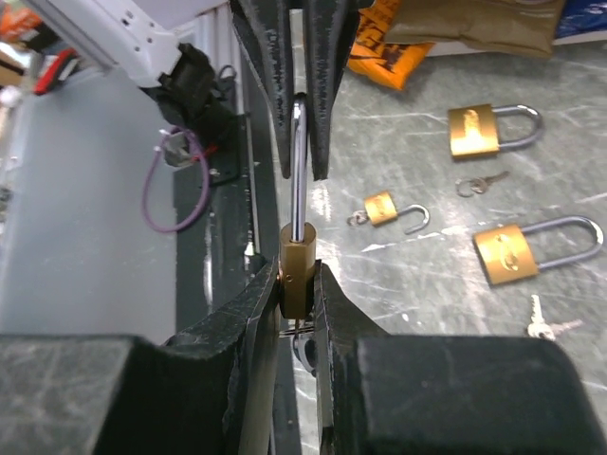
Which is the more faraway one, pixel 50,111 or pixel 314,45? pixel 50,111
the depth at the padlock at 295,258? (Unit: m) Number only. 0.120
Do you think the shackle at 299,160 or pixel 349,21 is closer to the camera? shackle at 299,160
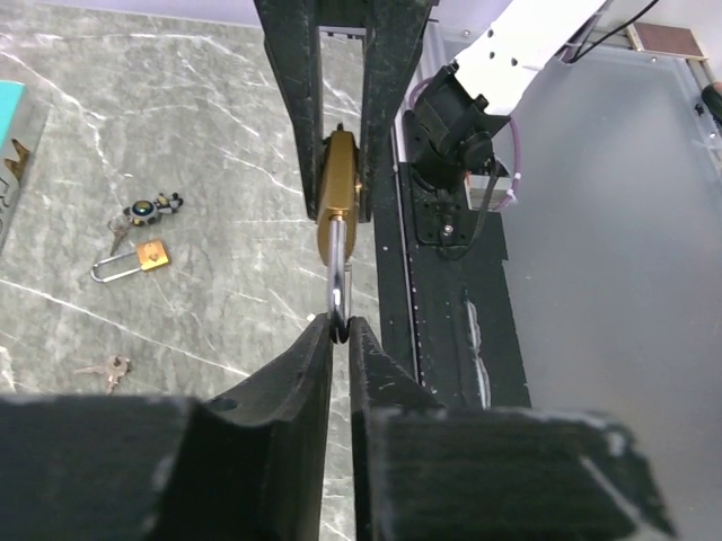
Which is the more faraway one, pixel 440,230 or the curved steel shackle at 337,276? pixel 440,230
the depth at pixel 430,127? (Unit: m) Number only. 0.453
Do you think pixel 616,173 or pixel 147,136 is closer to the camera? pixel 147,136
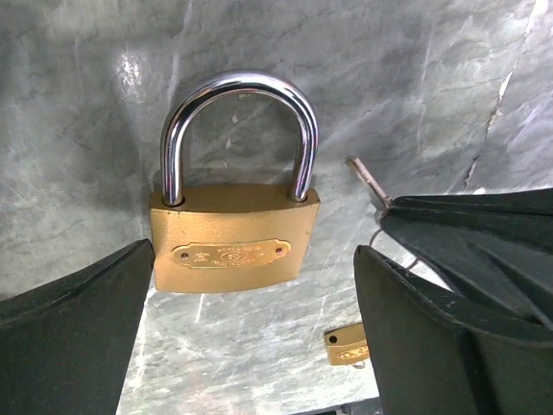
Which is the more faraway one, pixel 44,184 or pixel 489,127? pixel 489,127
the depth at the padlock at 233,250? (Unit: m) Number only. 0.153
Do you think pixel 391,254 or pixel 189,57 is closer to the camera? pixel 189,57
